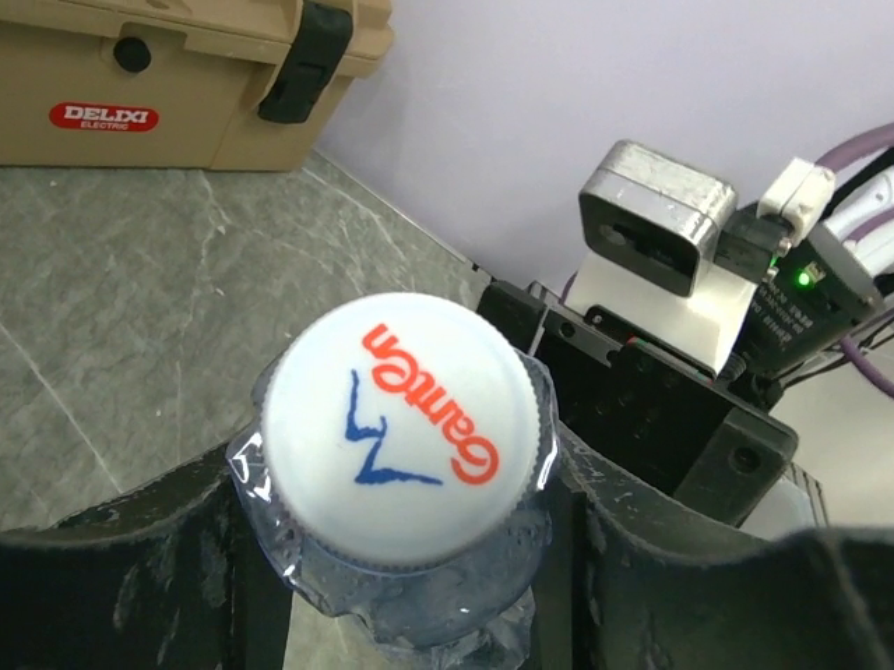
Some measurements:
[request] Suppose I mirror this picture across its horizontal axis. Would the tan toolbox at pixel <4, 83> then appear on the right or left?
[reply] Left
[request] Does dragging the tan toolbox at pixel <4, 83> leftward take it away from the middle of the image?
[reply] Yes
